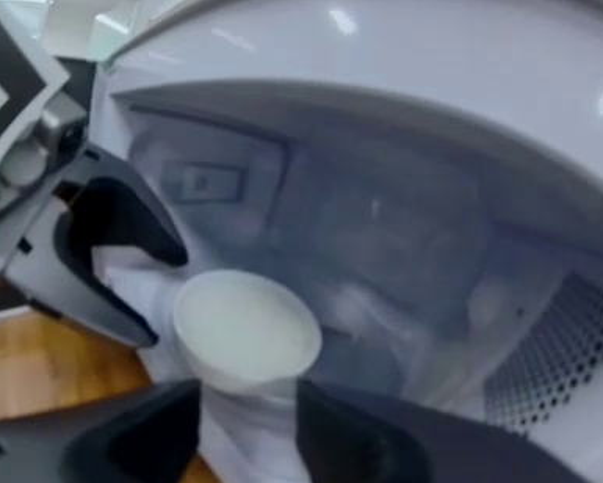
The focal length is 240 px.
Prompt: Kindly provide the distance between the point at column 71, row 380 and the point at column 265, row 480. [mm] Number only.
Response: 179

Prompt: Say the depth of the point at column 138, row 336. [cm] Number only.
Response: 10.1

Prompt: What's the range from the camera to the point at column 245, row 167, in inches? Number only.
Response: 12.7

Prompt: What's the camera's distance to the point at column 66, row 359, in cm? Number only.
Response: 12.7

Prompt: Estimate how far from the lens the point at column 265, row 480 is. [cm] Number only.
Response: 9.8

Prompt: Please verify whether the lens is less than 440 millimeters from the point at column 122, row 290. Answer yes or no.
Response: yes

